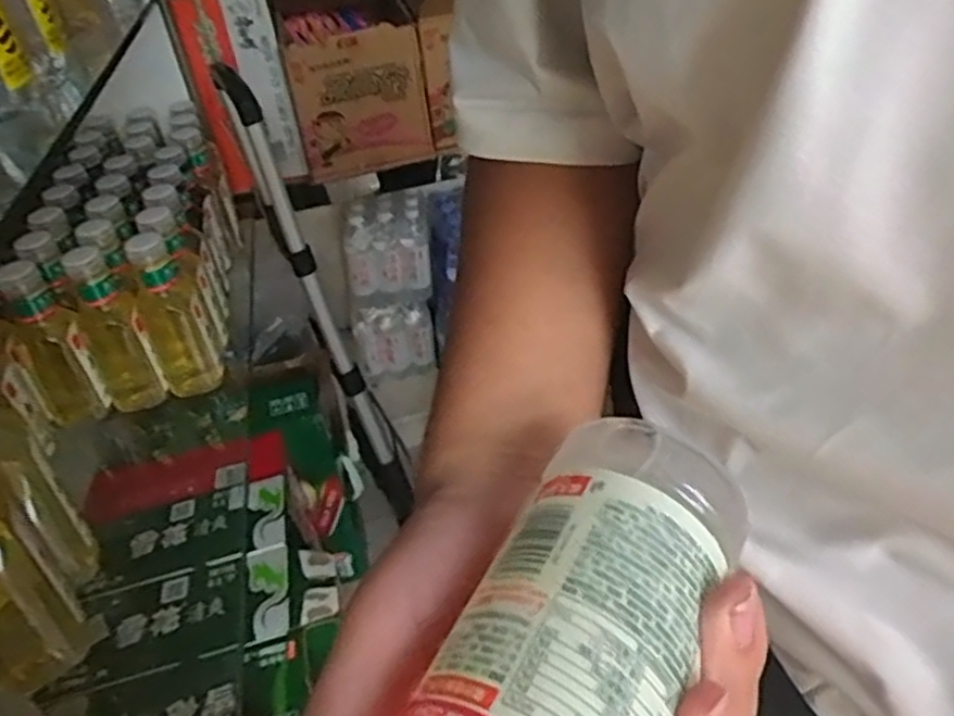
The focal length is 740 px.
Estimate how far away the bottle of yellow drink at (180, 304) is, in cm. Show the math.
Edges: (144, 231), (200, 394)
Actual size ~ 20.6 cm
Apparent size = sqrt((200 - 144)**2 + (394 - 231)**2) = 172 px
Depth = focal length * actual size / apparent size = 740 * 20.6 / 172 = 88.6 cm
